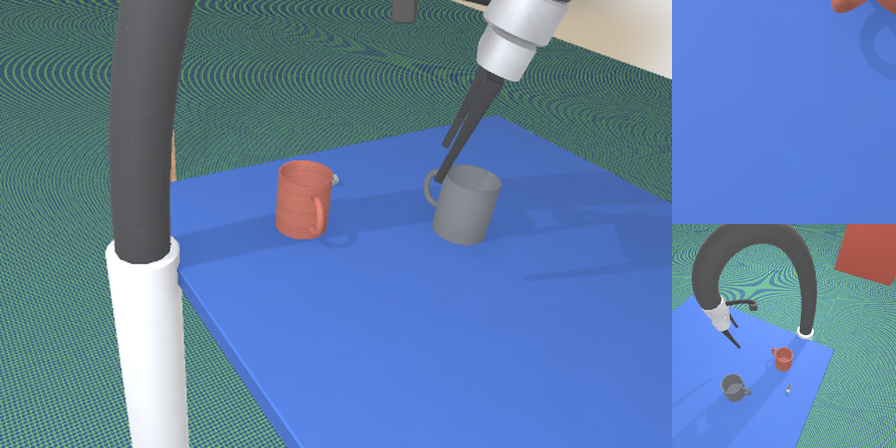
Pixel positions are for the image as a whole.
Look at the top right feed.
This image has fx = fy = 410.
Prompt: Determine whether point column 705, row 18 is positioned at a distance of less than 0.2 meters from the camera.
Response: nope

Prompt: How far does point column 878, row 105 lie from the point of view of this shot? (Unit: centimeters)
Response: It's about 31.9 centimeters away.

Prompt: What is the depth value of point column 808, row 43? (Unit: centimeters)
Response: It's about 32.5 centimeters away.

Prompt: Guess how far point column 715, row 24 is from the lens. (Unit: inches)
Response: It's about 13.1 inches away.

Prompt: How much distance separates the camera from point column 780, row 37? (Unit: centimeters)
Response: Around 32.7 centimeters.

